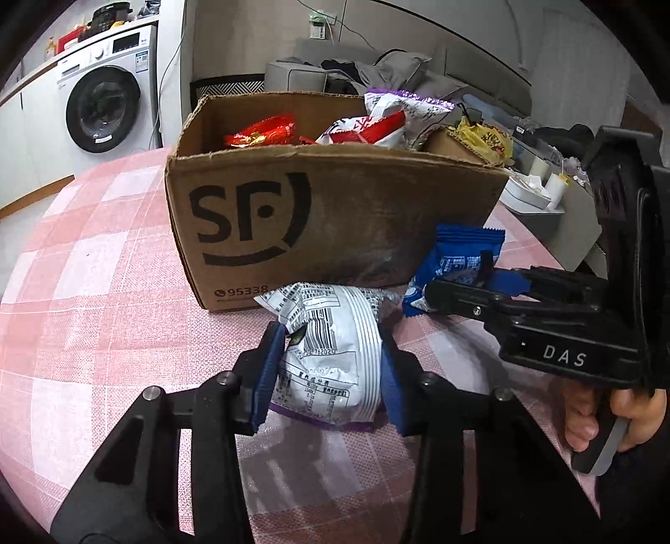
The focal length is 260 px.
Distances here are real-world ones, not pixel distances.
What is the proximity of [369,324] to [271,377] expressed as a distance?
0.053m

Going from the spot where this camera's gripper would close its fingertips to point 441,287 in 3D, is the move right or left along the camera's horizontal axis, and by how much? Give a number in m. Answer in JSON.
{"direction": "right", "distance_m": 0.078}

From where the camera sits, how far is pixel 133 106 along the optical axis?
1021 millimetres

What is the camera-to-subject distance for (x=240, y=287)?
0.162m

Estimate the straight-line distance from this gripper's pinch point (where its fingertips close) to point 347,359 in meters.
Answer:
0.024

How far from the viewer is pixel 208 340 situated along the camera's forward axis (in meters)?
0.164

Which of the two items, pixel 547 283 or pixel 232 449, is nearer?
pixel 232 449

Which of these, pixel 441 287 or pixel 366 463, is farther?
pixel 441 287

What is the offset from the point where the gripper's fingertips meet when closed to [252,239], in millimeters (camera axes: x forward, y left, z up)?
(5, 40, 48)

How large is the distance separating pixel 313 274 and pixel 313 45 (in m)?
2.313

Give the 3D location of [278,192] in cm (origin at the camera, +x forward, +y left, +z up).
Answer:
(11.8, 2.3, 3.4)

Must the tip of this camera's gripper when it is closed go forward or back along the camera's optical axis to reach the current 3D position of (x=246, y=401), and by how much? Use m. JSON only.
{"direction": "back", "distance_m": 0.062}

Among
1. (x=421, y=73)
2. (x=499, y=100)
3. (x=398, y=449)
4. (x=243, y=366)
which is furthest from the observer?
(x=499, y=100)

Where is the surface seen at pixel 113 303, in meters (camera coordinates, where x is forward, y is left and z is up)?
(0.162, 0.183, -0.034)

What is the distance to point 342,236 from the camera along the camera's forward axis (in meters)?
0.151

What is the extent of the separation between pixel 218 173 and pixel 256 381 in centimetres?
8.6

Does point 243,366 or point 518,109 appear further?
point 518,109

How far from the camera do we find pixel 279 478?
107 millimetres

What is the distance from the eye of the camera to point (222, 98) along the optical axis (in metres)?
0.191

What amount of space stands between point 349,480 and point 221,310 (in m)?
0.148

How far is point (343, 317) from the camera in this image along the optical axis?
12.2 centimetres

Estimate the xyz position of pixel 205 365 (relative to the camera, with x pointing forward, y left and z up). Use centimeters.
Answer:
(15.1, 8.3, -6.8)

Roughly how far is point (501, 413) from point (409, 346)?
13.2cm

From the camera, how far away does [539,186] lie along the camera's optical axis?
0.776 meters

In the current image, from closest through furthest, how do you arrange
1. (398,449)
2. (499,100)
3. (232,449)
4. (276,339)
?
1. (232,449)
2. (276,339)
3. (398,449)
4. (499,100)

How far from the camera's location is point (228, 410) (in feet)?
0.209

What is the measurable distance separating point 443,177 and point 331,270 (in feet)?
0.307
